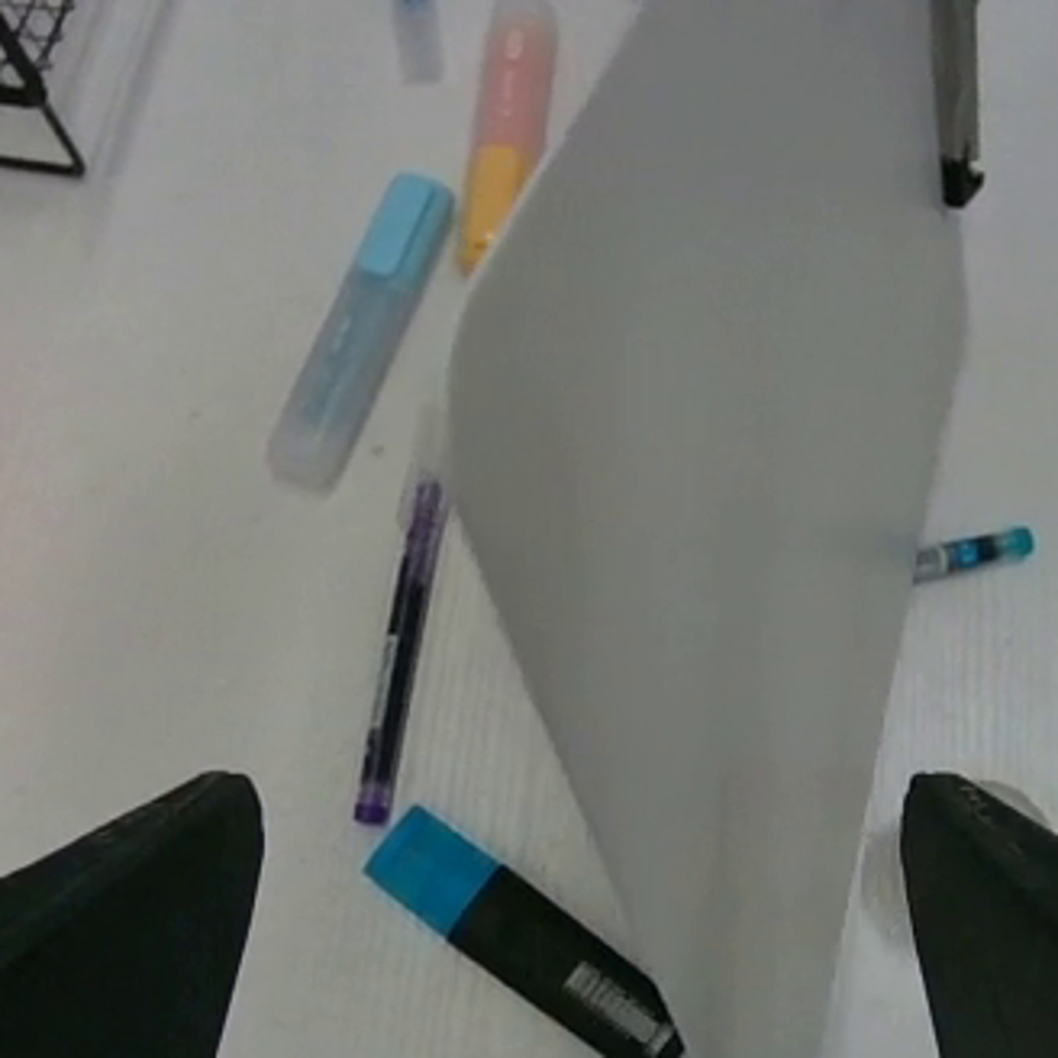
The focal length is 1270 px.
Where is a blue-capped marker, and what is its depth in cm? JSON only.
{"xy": [427, 862], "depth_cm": 36.3}
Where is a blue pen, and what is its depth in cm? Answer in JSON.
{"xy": [417, 37], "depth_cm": 46.8}
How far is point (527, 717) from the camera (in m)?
0.391
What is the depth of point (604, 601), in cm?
16.1
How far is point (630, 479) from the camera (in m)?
0.165
